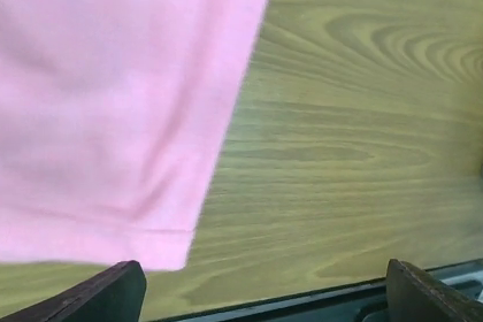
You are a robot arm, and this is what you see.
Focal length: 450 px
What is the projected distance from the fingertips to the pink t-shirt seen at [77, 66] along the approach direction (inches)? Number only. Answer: 3.4
